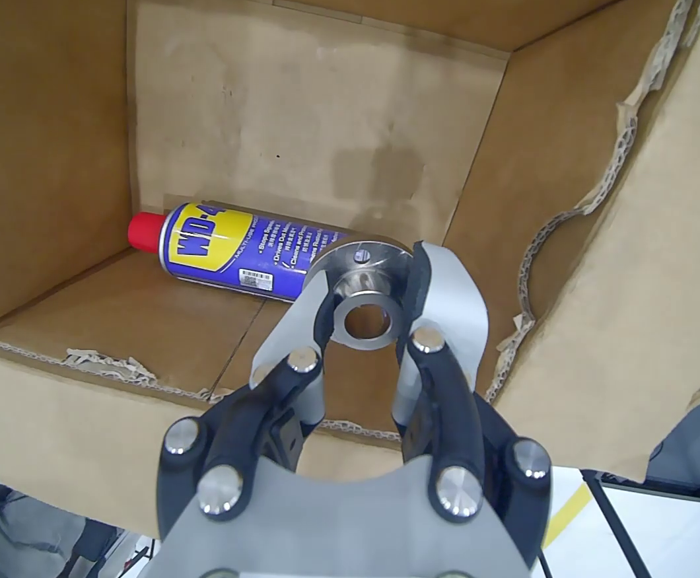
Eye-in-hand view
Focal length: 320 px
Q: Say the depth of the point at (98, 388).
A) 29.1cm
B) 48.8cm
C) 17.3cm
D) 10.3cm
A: C
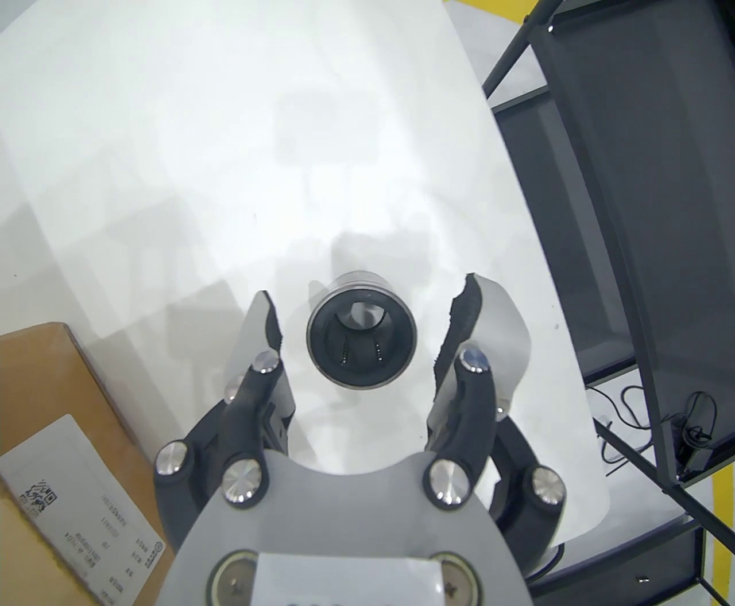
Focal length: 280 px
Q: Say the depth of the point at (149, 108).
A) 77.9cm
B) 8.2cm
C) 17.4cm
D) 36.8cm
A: C
